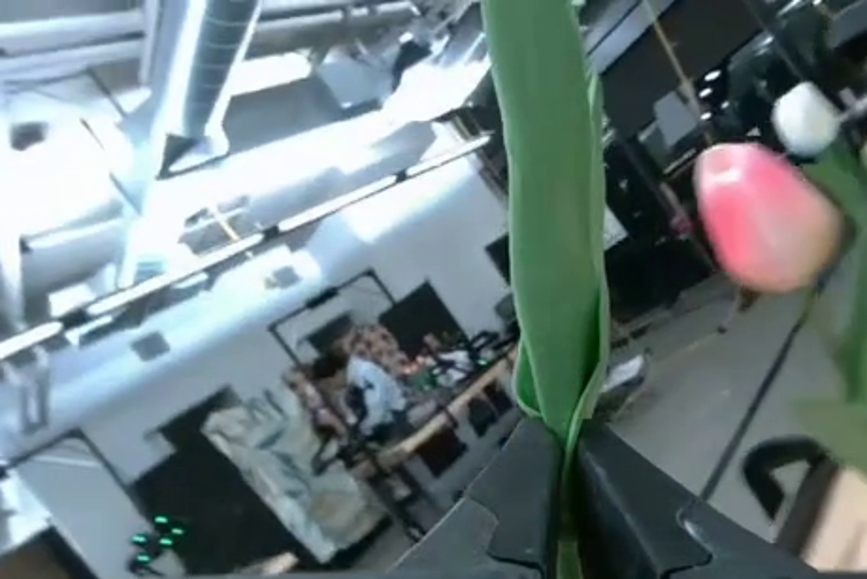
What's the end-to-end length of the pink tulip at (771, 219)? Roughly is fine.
5 cm
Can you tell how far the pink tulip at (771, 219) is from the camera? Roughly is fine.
18 cm
